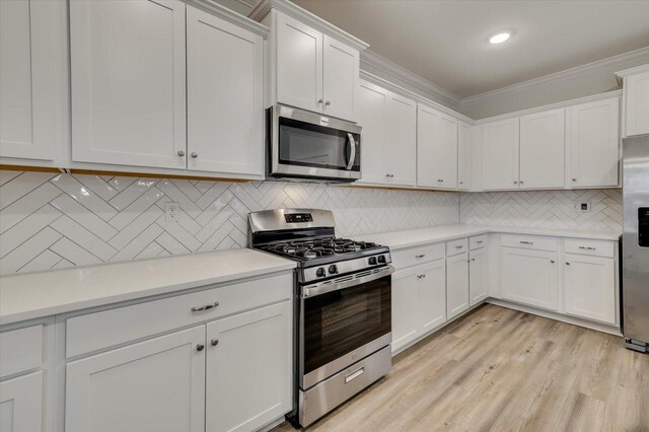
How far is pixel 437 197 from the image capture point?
399 cm

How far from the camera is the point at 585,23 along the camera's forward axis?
8.41 feet

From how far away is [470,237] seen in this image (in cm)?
327

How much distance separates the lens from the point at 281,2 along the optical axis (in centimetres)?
184

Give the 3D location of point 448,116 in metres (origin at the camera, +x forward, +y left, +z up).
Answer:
(3.54, -1.45, 1.16)

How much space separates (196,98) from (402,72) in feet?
8.67

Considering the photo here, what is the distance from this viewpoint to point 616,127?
293cm

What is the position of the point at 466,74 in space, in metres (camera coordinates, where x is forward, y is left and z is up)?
(3.56, -1.67, 1.66)

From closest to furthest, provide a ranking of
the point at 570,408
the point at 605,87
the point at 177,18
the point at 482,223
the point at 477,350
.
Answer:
the point at 177,18
the point at 570,408
the point at 477,350
the point at 605,87
the point at 482,223

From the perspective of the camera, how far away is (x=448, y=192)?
4070 millimetres

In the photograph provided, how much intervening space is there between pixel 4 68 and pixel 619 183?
14.5 ft

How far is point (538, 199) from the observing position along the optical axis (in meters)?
3.69

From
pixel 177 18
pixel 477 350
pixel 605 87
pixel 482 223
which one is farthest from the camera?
pixel 482 223

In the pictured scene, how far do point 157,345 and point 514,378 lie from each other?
7.56ft

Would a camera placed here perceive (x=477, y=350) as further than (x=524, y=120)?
No

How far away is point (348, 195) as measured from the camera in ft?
9.36

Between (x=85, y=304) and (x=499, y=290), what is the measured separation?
3817mm

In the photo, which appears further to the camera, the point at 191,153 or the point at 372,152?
the point at 372,152

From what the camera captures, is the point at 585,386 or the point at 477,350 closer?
the point at 585,386

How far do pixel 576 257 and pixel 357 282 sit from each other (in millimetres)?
2532

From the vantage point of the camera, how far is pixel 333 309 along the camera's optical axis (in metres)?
1.78

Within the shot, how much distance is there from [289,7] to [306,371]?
214 cm

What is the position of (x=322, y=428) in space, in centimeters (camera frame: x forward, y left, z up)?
(170, 1, -119)
